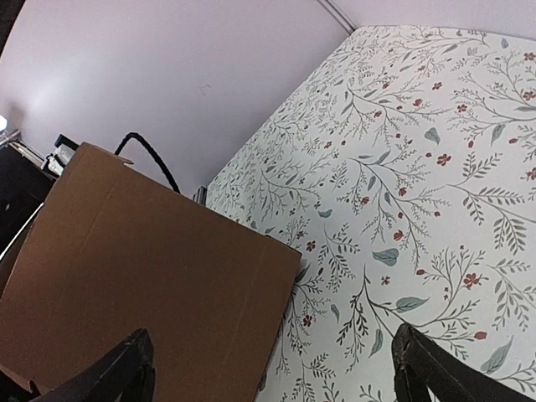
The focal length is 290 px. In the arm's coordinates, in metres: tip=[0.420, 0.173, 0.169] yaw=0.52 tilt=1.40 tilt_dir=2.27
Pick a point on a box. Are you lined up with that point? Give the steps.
Box: at (121, 255)
Spot straight below the gripper: (431, 380)
Offset right in the image ≈ -0.165 m
Offset up in the image ≈ 0.119 m
Image right, in the arm's axes = (cos(yaw), sin(yaw)) = (cos(0.52), sin(0.52)) = (0.868, 0.497)
Image up, in the arm's axes = (-sin(yaw), cos(yaw)) = (-0.497, 0.868)
Move = offset right × image right + offset up × image up = -0.165 × (0.868, 0.497) + 0.119 × (-0.497, 0.868) = (-0.202, 0.021) m
Goal = tip + move = (0.420, 0.173) + (-0.202, 0.021) = (0.218, 0.194) m
Distance to move = √((-0.202)² + 0.021²) = 0.203 m
Lined up (within 0.02 m)? 0.203 ≥ 0.02, so no
